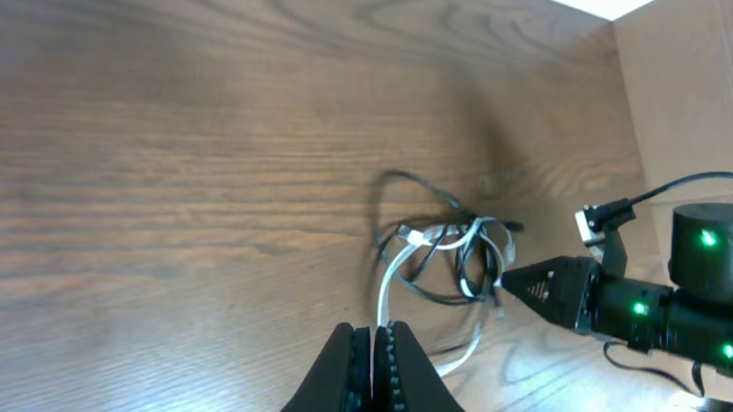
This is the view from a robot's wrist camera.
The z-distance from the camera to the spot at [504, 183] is 54.5 centimetres.
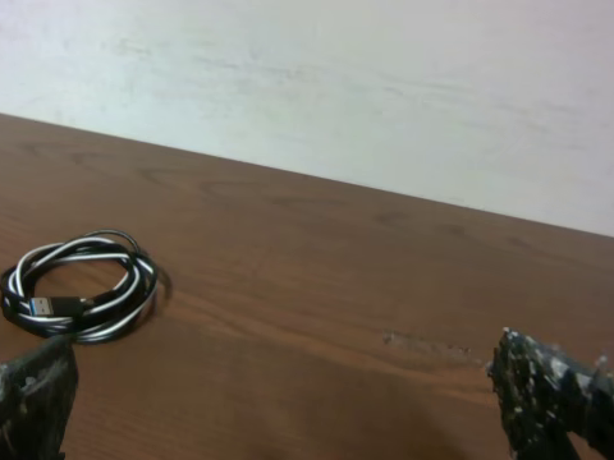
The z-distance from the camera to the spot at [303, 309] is 37.5 centimetres.
